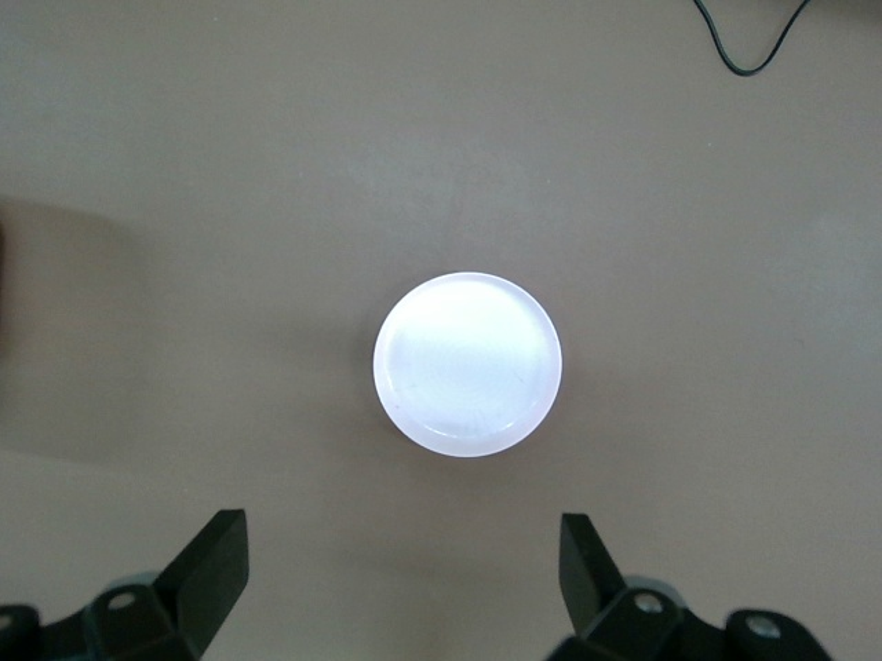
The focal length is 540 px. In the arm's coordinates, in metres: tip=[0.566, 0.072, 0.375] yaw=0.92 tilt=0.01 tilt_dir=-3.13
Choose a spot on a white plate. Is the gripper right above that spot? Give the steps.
White plate: pixel (466, 351)
Spot straight below the gripper: (432, 352)
Gap right in the picture ≈ 0.034 m
Gap up in the picture ≈ 0.000 m
Picture right, in the arm's axes = (cos(yaw), sin(yaw)) = (cos(0.92), sin(0.92)) = (0.606, 0.796)
Picture up, in the arm's axes = (-sin(yaw), cos(yaw)) = (-0.796, 0.606)
Move = gap right · picture right + gap up · picture up = 0.034 · (0.606, 0.796) + 0.000 · (-0.796, 0.606) = (0.021, 0.027) m
New position = tip + move = (0.566, 0.072) + (0.021, 0.027) = (0.587, 0.099) m
Distance to move = √(0.021² + 0.027²) = 0.034 m
Lined up (within 0.02 m)? 0.034 ≥ 0.02, so no
